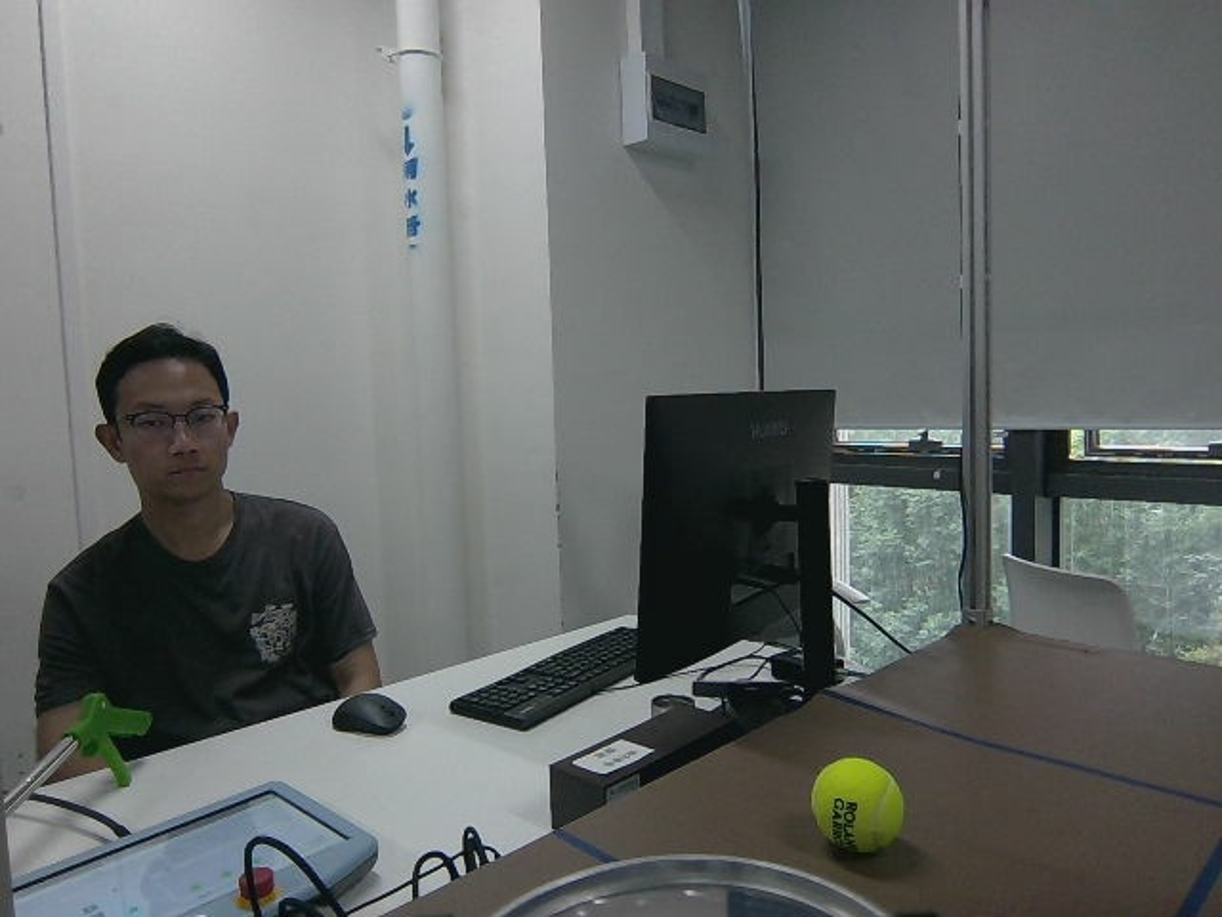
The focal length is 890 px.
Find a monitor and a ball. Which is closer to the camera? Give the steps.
Monitor: at (732, 562), depth ≈ 110.5 cm
Ball: at (854, 793), depth ≈ 66.3 cm
Comparison: 66.3 < 110.5
Closer to the camera: ball
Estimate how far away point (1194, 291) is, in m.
2.185
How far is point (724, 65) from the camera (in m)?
2.773
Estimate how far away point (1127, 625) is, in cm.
177.6
